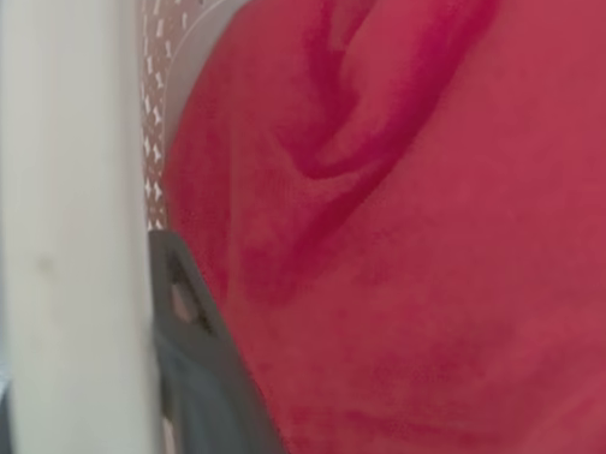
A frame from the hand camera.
Along the camera's viewing axis, pixel (378,174) is 14.4 cm out.
The camera sees pixel (437,100) at a depth of 14.2 cm.
The picture puts pixel (375,76) at a depth of 14.0 cm.
From the viewpoint of this photo, pixel (465,72) is 13.8 cm away.
Pixel (544,440) lies at roughly 14.5 cm from the camera.
The distance between the camera and pixel (433,412) comes out to 14.3 cm.
From the lens, pixel (390,77) is about 14.0 cm away.
